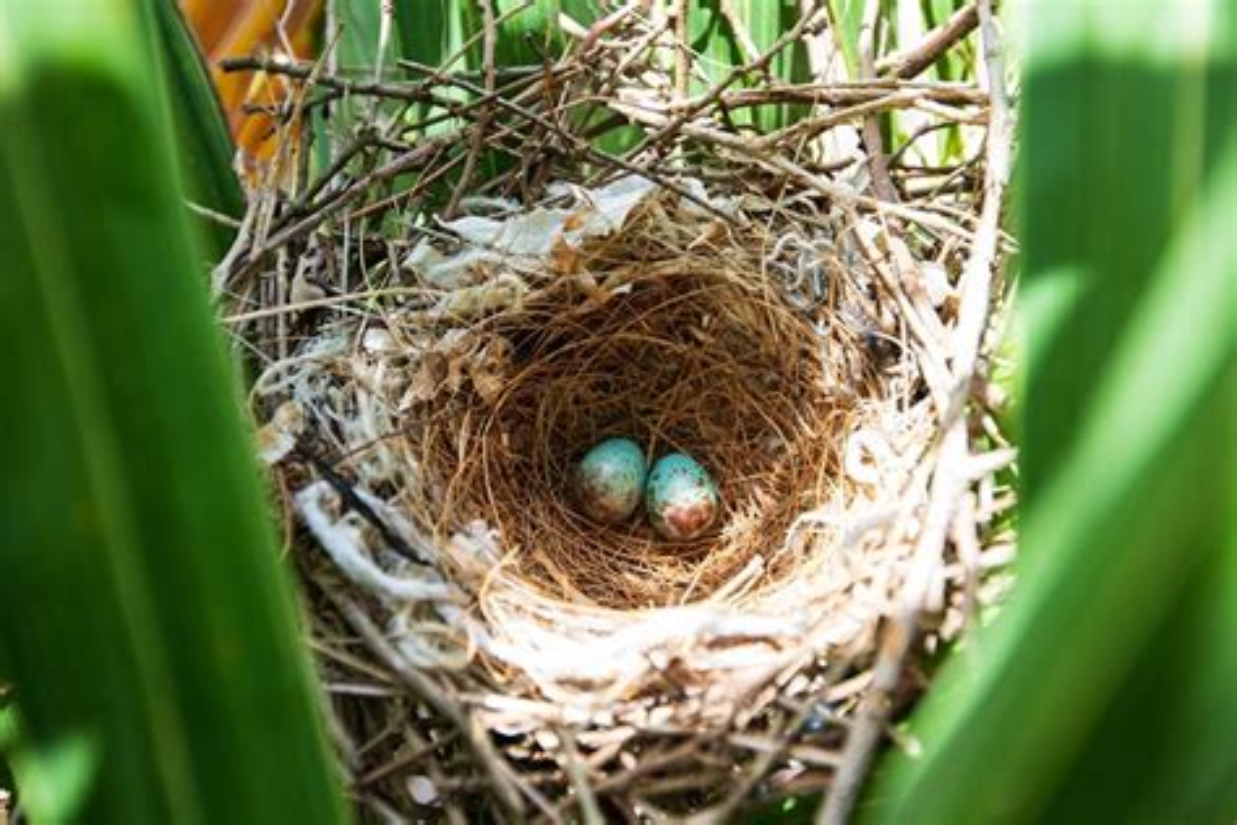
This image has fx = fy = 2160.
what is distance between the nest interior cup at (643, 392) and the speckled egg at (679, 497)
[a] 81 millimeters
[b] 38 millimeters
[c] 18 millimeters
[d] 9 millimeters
b
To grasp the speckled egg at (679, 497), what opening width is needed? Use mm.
18 millimeters.
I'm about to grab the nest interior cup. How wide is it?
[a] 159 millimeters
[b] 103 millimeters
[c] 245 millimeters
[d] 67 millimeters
b
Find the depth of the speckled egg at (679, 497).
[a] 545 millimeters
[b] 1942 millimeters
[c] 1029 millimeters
a
